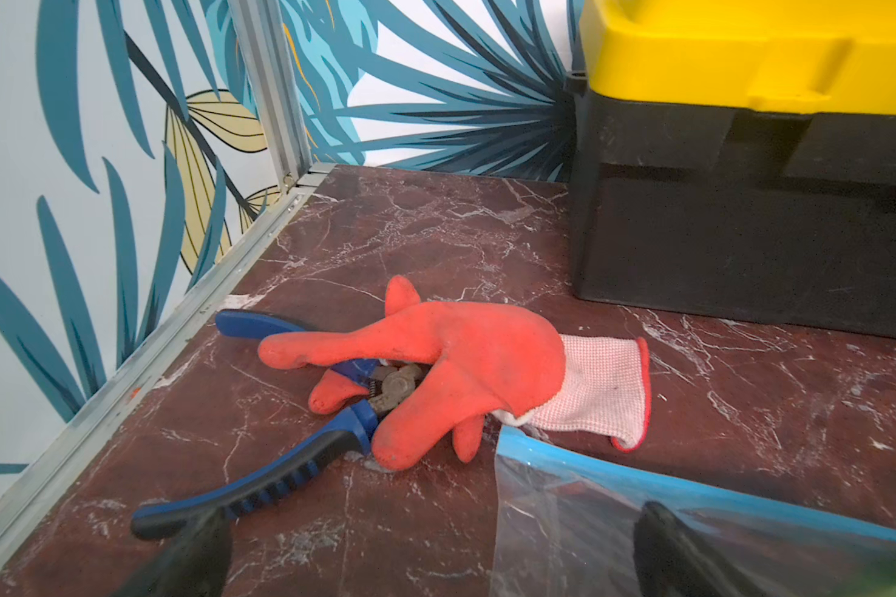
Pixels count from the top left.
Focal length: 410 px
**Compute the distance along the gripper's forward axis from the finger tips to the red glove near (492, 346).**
11.7 cm

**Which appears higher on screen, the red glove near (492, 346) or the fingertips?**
the red glove near (492, 346)

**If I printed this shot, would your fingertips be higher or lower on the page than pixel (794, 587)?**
higher

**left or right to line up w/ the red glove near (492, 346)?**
right

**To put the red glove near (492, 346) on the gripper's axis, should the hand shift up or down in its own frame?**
down

